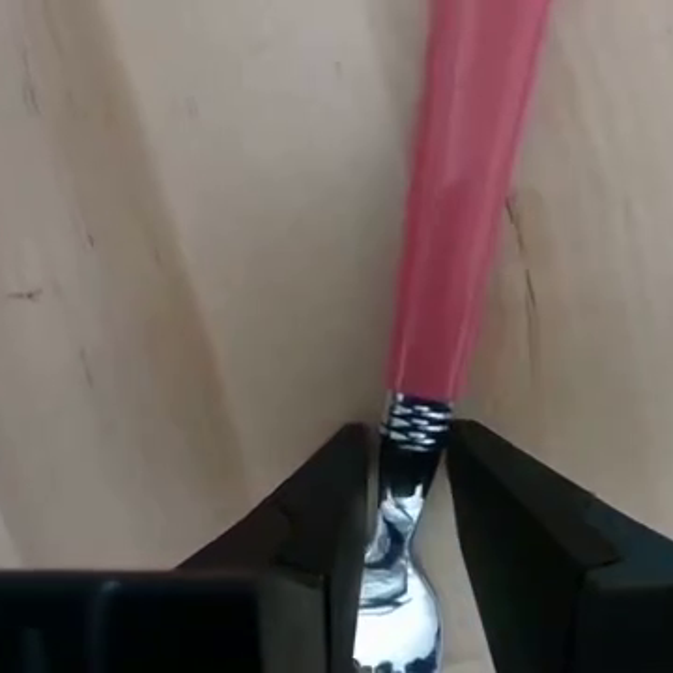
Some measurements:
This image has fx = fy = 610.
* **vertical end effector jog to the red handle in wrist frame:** up 7 cm
